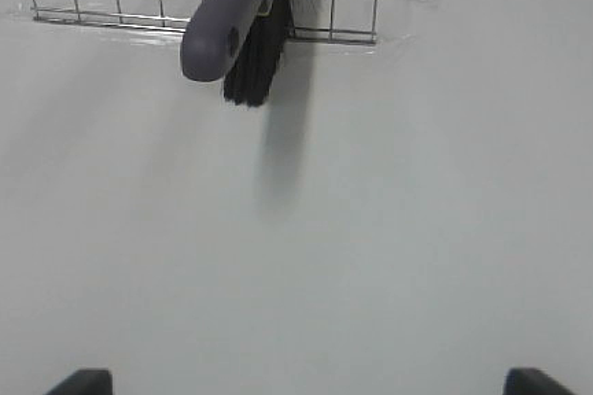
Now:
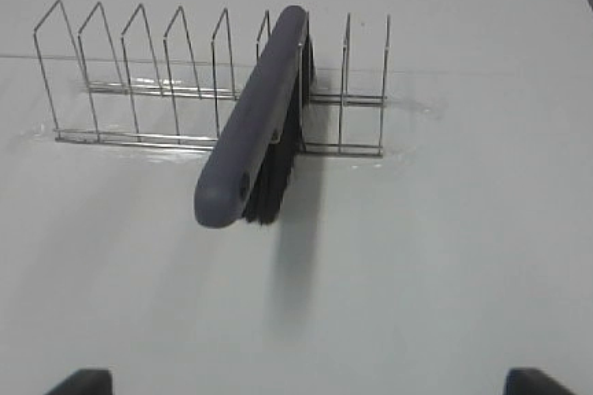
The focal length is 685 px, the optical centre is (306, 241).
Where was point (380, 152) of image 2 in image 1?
[374, 39]
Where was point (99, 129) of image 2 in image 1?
[80, 8]
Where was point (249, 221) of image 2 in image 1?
[236, 103]
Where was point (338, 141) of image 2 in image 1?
[330, 27]
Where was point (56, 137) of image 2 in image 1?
[35, 17]
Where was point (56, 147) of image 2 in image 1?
[35, 27]
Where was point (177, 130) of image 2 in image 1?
[161, 12]
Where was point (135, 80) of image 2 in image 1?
out of view
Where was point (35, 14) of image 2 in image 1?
out of view
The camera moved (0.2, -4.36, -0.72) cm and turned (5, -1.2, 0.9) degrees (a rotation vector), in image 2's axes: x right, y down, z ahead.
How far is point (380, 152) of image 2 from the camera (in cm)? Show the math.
In image 1: (374, 39)
Lens distortion: small
Corrected for the turn = (374, 39) rotated by (-5, 1.2, -0.9) degrees = (384, 101)
Parallax in y = 101 - 152 = -51 px
Pixels from centre = 101 - 241 = -140 px
Depth = (focal length × move down - pixels from centre × move ahead) / parallax = (685 × (-4.36) - (-140) × (-0.72)) / (-51) = (-2986.6 - 100.8) / (-51) = -3087.4 / (-51) = 60.5 cm
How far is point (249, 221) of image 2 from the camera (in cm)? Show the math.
In image 1: (236, 103)
Lens distortion: small
Corrected for the turn = (236, 103) rotated by (-5, 1.2, -0.9) degrees = (250, 165)
Parallax in y = 165 - 221 = -56 px
Pixels from centre = 165 - 241 = -76 px
Depth = (focal length × move down - pixels from centre × move ahead) / parallax = (685 × (-4.36) - (-76) × (-0.72)) / (-56) = (-2986.6 - 54.72) / (-56) = -3041.32 / (-56) = 54.3 cm
